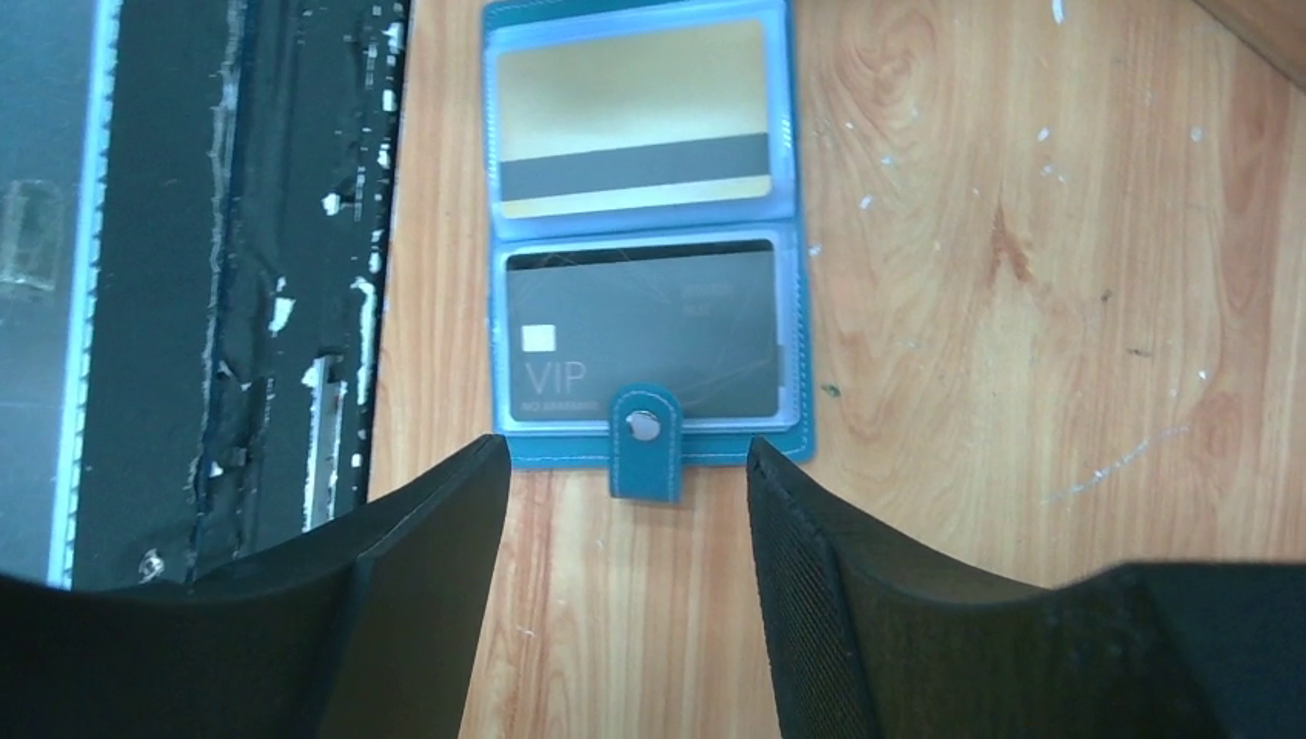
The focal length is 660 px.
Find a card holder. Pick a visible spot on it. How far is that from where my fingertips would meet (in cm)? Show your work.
Where the fingertips would meet: pixel (620, 453), depth ~ 14.9 cm
Card holder: pixel (650, 268), depth ~ 20.5 cm
Ahead = object depth - fingertip depth = 20.5 - 14.9 = 5.6 cm
Right of the fingertips ~ 0.7 cm
Down from the fingertips ~ -5.0 cm
Distance = sqrt(ahead**2 + right**2 + down**2) = sqrt(5.6**2 + 0.7**2 + (-5.0)**2) = 7.5 cm
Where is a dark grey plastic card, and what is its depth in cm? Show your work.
Pixel: (650, 314)
Edge pixels: (510, 337), (776, 328)
Span in pixels = sqrt((776 - 510)**2 + (337 - 328)**2) = 266 px
Actual span ~ 8.4 cm
Distance from the camera = focal length * actual span / span in pixels = 660 * 8.4 / 266 = 20.8 cm
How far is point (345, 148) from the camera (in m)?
0.238
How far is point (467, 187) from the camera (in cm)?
22.9
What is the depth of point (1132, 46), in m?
0.192
